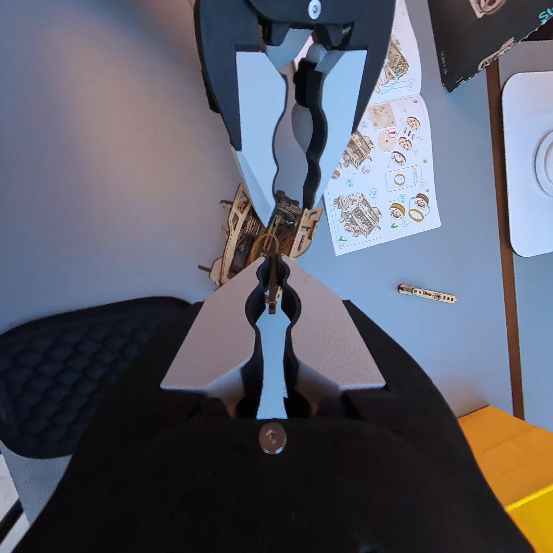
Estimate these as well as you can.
Identify the one closer to the camera: the point at column 289, row 3 or the point at column 105, row 180.
point at column 289, row 3
If I'm looking through this camera, how far away is the point at column 377, row 190, in centimetres? Digits only.
26.2
Has the point at column 142, row 120 got more than 32 centimetres of space between it and the camera?
no
Depth reading at the point at column 433, row 4, in centimetres? Digits only.
25.1
What's the 3D distance the point at column 417, row 289 to the point at column 433, row 4, in centimetres? Digits only.
31.0
what is distance between the point at column 105, row 180 and the point at column 289, row 3
[centimetres] Digits only.
19.9
If I drew a straight line from the point at column 200, row 203 to the point at column 142, row 120, how long would it be, in centimetres? Digits only.
8.7
So is the point at column 200, row 203 further from the camera than 9.5 centimetres, would you say?
yes
